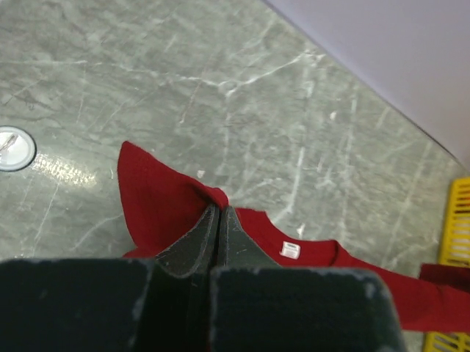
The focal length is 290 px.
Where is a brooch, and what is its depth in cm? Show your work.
Location: (11, 149)
Edges: (18, 127), (18, 170)
Apparent size = 170 - 127 = 43 px
True size ≈ 4.1 cm
Depth = focal length · true size / apparent size = 290 · 4.1 / 43 = 27.7 cm
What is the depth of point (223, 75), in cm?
38.1
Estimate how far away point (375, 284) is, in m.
0.032
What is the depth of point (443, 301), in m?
0.416
